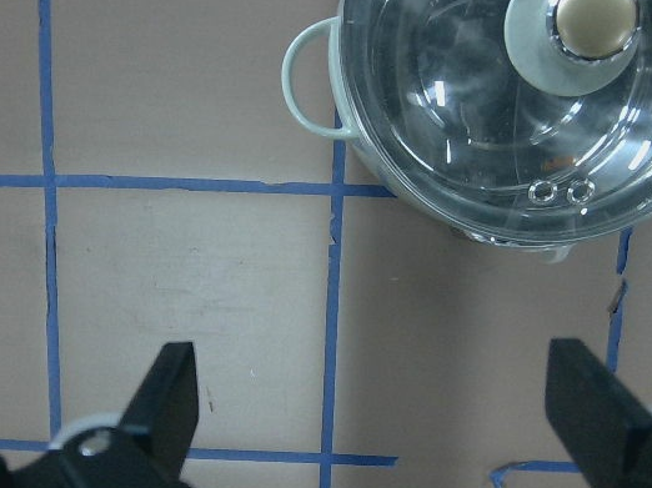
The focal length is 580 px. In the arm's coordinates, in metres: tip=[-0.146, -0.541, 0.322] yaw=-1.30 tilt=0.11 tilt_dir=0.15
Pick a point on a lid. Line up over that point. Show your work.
Lid: at (531, 78)
Where the gripper would land: (347, 221)
Gap right in the picture ≈ 0.092 m
Gap up in the picture ≈ 0.093 m
Picture right, in the arm's axes = (cos(yaw), sin(yaw)) = (cos(-1.30), sin(-1.30)) = (0.267, -0.964)
Picture up, in the arm's axes = (-sin(yaw), cos(yaw)) = (0.964, 0.267)
Move = gap right × picture right + gap up × picture up = 0.092 × (0.267, -0.964) + 0.093 × (0.964, 0.267) = (0.114, -0.064) m
Goal = tip + move = (-0.146, -0.541) + (0.114, -0.064) = (-0.032, -0.605) m
Distance to move = √(0.114² + (-0.064)²) = 0.131 m
Lined up before the move (within 0.02 m)? 0.131 ≥ 0.02, so no
